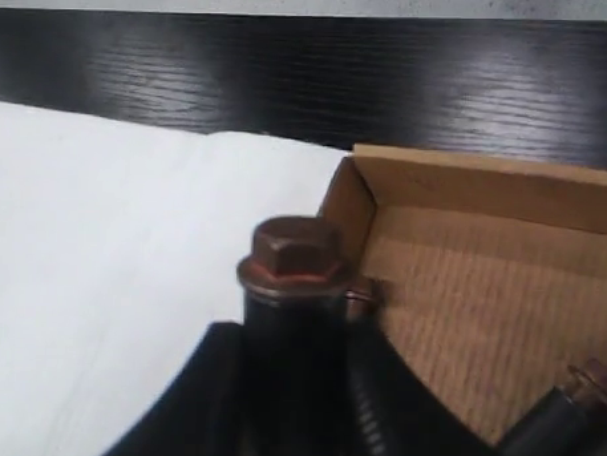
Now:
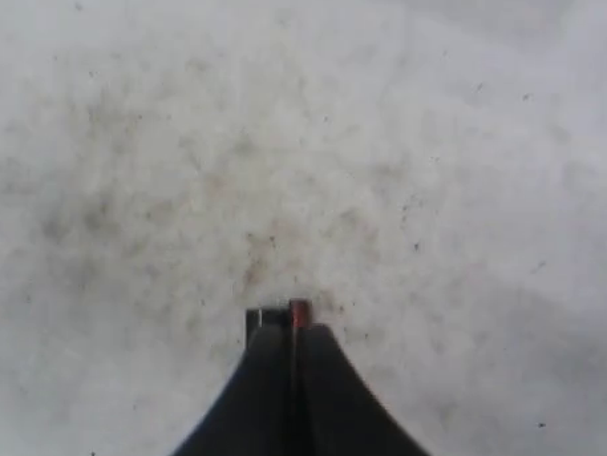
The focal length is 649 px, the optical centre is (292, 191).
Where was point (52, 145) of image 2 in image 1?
out of view
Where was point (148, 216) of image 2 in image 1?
out of view
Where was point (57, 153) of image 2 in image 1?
out of view
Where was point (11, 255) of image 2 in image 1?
out of view
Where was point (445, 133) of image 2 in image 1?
out of view
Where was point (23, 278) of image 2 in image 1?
out of view
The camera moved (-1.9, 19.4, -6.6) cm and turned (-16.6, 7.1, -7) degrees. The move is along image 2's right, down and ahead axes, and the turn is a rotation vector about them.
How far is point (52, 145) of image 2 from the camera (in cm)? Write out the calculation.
In image 1: out of view, so can't triangulate
Estimated depth ≈ 34.2 cm
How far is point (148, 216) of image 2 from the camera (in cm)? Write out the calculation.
In image 1: out of view, so can't triangulate
Estimated depth ≈ 32.3 cm
